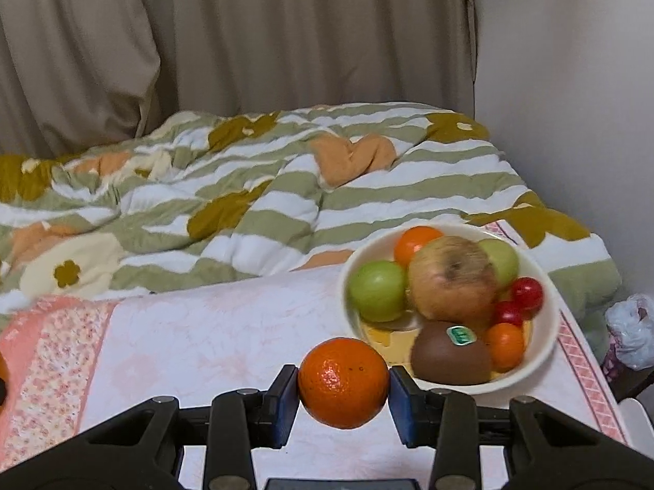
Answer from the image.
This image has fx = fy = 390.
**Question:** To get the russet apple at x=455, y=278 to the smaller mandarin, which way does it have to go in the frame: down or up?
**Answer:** down

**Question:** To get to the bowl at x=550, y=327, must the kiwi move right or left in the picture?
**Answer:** right

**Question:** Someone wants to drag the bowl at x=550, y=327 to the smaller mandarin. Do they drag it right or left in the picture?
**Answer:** left

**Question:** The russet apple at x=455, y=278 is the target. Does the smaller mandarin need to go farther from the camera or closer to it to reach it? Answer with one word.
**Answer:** farther

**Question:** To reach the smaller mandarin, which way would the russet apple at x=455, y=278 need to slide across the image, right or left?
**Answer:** left

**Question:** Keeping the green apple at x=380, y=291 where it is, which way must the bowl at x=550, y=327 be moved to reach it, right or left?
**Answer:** left

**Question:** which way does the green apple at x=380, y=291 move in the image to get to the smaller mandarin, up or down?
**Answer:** down

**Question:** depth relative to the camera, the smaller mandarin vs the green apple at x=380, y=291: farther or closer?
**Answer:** closer

